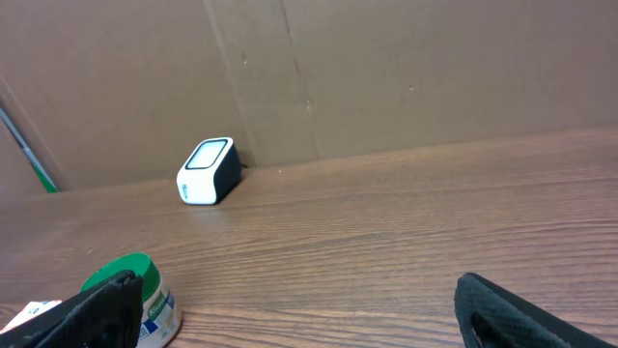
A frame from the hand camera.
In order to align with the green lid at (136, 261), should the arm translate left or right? left
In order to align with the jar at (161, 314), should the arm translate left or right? left
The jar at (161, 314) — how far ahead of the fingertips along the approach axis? roughly 148 millimeters
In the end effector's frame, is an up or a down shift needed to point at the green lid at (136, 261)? down
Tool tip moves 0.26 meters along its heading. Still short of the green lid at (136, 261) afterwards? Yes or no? no
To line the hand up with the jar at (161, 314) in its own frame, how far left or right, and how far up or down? left: 144 millimeters, down: 184 millimeters
